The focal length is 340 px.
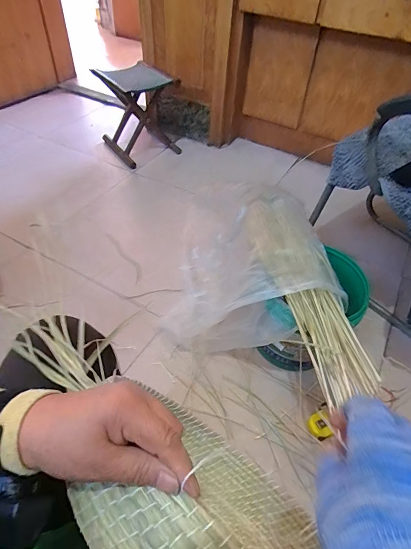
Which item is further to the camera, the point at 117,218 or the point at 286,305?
the point at 117,218

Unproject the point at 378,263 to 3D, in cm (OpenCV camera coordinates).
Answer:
(67.1, -4.1, 132.3)

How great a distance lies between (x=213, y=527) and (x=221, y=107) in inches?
72.70

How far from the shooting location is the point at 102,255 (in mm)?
1560

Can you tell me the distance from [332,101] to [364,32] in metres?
0.307

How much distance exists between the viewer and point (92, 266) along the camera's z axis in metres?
1.596

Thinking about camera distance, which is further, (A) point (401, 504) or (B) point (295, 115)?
(B) point (295, 115)

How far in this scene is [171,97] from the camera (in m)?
1.682

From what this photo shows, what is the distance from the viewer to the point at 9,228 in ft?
5.263

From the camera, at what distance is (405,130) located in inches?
40.05

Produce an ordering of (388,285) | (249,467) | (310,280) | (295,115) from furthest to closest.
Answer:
(295,115)
(388,285)
(310,280)
(249,467)

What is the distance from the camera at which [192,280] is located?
1.113 meters

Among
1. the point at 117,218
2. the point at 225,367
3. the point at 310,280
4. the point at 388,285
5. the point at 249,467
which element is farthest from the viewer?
the point at 117,218

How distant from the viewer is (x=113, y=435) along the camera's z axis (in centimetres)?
22.8

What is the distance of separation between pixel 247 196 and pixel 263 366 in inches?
21.94

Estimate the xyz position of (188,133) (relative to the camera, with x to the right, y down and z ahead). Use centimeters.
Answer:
(-8.9, -76.1, 184.2)

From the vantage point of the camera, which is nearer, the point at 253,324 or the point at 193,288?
the point at 253,324

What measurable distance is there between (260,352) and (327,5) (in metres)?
1.326

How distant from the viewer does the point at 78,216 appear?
1.544m

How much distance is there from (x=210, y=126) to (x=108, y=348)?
5.294ft

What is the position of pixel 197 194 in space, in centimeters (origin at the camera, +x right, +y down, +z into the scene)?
(-3.4, -33.2, 141.8)

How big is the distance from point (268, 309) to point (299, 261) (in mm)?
138

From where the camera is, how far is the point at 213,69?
5.469 ft
